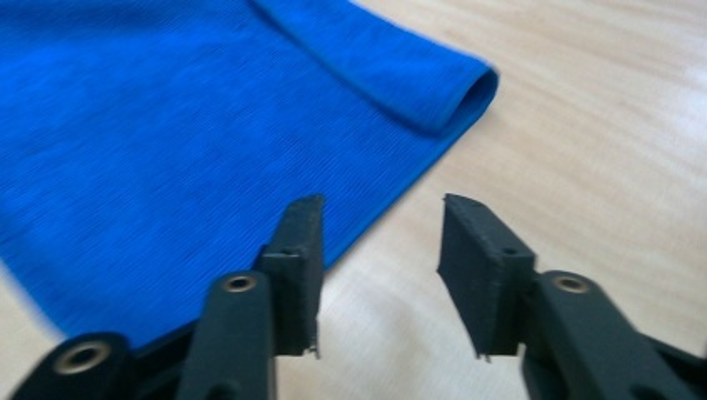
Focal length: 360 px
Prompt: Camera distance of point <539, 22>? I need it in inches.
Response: 10.2

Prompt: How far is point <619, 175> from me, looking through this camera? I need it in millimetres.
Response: 183

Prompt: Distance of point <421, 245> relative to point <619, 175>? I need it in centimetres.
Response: 11.3

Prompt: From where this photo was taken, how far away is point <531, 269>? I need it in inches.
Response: 2.8

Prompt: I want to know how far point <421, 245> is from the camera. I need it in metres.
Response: 0.159

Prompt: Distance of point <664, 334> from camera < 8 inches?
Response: yes

